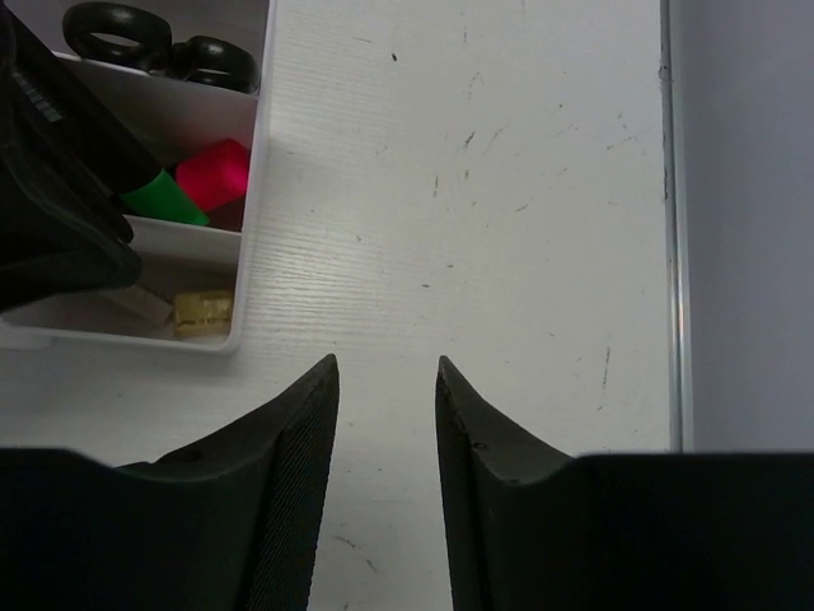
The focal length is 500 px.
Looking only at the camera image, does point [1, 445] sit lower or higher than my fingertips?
Point [1, 445] is lower in the camera image.

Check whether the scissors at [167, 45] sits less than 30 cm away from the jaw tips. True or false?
true

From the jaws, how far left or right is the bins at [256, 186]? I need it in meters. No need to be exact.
Approximately 0.06 m left.

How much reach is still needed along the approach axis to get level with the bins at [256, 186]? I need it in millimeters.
About 96 mm.

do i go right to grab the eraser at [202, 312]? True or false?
false

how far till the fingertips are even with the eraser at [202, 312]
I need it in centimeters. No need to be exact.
About 9 cm along the axis.

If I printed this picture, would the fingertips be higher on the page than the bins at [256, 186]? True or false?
False.

